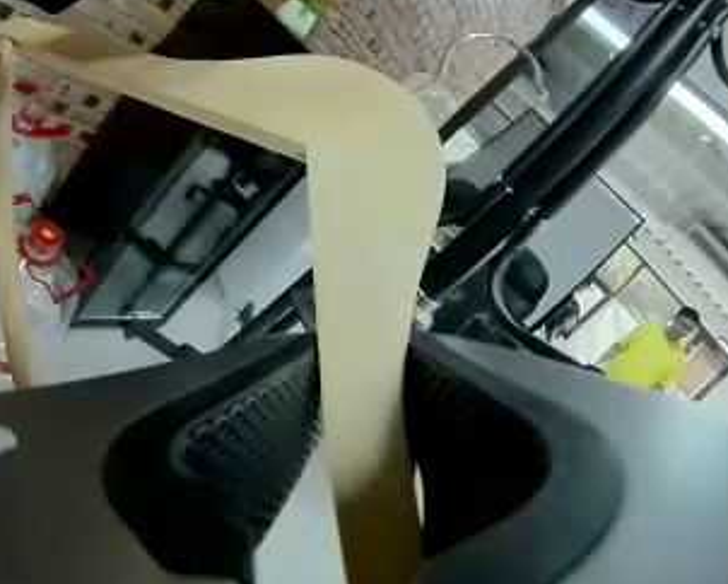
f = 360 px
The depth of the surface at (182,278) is 101.1 centimeters.
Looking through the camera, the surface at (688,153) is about 200.2 centimeters away.
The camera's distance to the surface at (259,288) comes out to 145.9 centimeters.
